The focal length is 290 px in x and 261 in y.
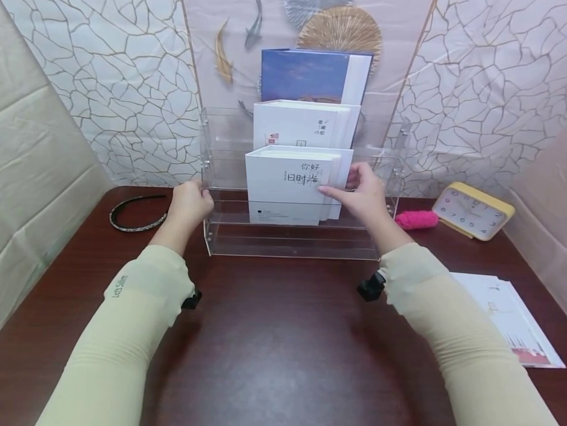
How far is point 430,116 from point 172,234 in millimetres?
556

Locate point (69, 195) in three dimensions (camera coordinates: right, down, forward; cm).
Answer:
(-46.4, -4.3, 63.9)

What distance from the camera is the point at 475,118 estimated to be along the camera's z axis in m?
0.593

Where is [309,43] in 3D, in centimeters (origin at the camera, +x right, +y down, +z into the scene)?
(4.4, -32.1, 49.8)

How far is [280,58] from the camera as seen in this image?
1.408ft

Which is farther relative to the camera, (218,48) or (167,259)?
(218,48)

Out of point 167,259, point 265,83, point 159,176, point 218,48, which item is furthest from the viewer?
point 159,176

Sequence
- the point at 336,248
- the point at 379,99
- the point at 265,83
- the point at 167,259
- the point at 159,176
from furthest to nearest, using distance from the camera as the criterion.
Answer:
1. the point at 159,176
2. the point at 336,248
3. the point at 379,99
4. the point at 265,83
5. the point at 167,259

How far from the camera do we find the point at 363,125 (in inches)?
24.40

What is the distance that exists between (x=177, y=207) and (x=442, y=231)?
2.032 feet

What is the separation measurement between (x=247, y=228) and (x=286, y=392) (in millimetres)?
367

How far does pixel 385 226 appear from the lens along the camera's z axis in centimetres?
42.2

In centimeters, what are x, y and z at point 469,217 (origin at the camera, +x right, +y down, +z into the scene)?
(43.5, 1.2, 68.0)

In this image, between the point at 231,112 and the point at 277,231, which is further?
the point at 277,231

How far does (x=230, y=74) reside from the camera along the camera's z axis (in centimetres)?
53.8

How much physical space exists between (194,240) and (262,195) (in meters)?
0.207

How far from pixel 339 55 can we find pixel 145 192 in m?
0.569

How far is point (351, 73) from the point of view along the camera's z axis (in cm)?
45.4

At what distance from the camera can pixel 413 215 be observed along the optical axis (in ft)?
2.210

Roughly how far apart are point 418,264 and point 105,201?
2.307ft

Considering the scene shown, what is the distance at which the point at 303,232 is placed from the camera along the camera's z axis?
0.675 metres

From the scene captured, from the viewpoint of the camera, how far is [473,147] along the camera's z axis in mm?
636

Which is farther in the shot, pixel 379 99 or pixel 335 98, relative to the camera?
pixel 379 99
